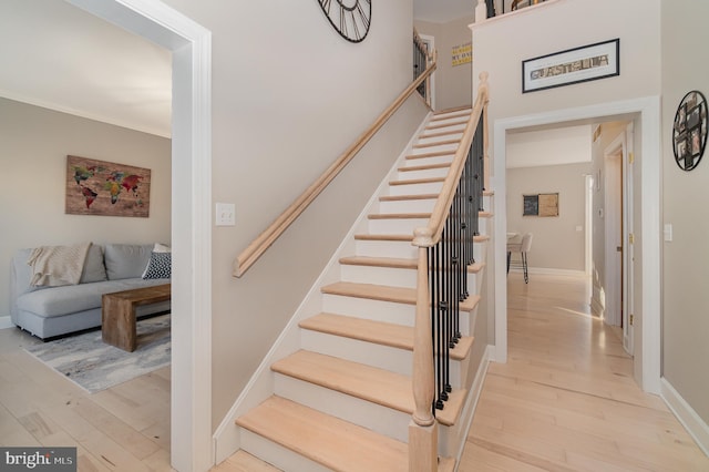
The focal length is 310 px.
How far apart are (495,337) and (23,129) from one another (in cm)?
556

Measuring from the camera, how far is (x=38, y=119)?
370 centimetres

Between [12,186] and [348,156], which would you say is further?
[12,186]

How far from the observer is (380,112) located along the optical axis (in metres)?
3.09

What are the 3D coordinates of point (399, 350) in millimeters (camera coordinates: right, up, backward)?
(241, -616, -1652)

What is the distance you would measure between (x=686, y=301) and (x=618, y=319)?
82.7 inches

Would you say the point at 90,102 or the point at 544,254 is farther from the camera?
the point at 544,254

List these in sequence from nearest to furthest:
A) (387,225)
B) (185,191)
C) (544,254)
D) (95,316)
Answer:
(185,191) < (387,225) < (95,316) < (544,254)

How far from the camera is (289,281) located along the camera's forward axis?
76.8 inches

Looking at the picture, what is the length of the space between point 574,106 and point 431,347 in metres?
2.39

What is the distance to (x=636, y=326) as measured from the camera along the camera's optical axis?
228cm

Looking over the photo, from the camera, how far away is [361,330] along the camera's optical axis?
182cm

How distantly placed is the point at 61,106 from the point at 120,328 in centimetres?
307

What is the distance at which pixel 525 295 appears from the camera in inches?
207

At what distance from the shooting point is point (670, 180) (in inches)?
78.5

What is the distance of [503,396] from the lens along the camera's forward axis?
6.93ft

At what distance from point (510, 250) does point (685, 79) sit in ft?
17.5

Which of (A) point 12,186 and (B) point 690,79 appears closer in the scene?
(B) point 690,79

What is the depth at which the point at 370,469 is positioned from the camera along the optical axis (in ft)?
4.10

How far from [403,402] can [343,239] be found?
1391mm

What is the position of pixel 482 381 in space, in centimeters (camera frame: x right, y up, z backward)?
(95, -108, -229)

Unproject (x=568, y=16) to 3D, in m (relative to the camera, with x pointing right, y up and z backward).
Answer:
(1.70, 1.75, -2.45)

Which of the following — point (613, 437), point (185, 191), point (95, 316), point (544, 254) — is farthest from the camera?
point (544, 254)
